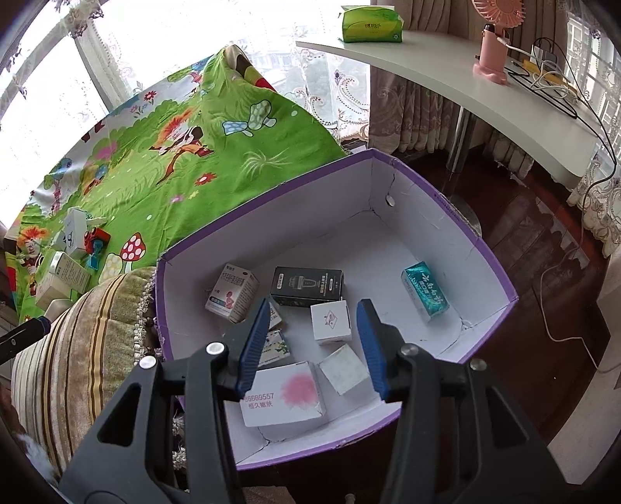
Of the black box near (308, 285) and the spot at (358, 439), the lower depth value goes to the spot at (358, 439).
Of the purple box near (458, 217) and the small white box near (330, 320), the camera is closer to the purple box.
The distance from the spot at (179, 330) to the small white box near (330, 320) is 16.4 centimetres.
